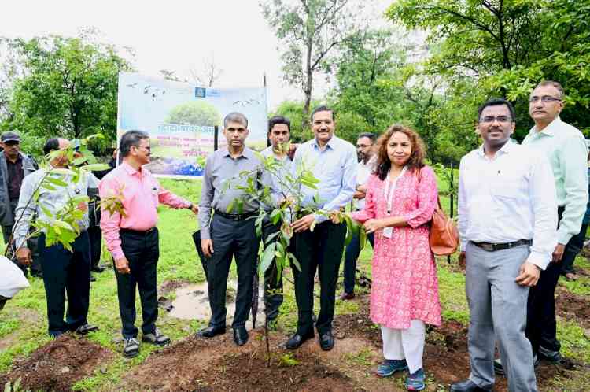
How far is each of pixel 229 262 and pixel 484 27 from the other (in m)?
6.91

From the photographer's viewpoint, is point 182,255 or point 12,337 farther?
point 182,255

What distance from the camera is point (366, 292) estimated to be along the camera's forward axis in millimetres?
4629

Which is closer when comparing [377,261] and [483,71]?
[377,261]

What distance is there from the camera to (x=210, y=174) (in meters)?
3.36

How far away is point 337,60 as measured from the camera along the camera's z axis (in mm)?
18875

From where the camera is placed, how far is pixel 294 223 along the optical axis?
2770 millimetres

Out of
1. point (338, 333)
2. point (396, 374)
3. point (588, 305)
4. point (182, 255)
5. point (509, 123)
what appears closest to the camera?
point (509, 123)

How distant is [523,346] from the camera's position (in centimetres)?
226

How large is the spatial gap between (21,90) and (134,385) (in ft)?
33.4

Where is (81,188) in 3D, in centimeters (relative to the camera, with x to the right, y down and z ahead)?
(-196, -7, 354)

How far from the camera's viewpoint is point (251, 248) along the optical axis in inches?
131

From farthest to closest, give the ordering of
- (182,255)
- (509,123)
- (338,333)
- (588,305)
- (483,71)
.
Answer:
(483,71) > (182,255) > (588,305) > (338,333) > (509,123)

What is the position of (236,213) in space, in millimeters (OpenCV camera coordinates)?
(-493, 149, 3244)

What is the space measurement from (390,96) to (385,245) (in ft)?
52.8

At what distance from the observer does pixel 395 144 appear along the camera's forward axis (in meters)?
2.66

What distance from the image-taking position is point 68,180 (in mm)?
3367

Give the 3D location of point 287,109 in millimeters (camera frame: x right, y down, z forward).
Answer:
(-431, -5008, 22219)

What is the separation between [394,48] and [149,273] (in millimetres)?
18080

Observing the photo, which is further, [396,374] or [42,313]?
[42,313]

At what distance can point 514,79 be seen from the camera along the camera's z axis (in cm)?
599

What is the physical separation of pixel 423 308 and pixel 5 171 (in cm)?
515

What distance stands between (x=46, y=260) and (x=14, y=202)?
231cm
